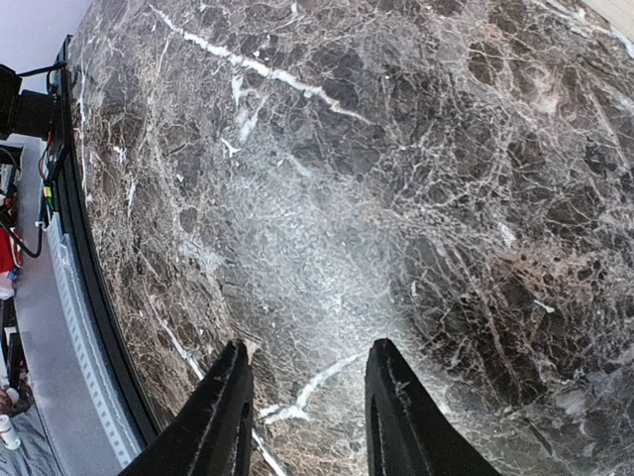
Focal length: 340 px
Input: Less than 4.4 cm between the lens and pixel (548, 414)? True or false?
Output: false
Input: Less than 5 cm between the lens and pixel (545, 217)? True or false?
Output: false
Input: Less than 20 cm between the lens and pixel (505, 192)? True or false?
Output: true
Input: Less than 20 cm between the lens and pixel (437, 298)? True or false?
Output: true
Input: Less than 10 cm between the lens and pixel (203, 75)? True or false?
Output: false
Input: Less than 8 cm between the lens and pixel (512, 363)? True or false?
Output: false
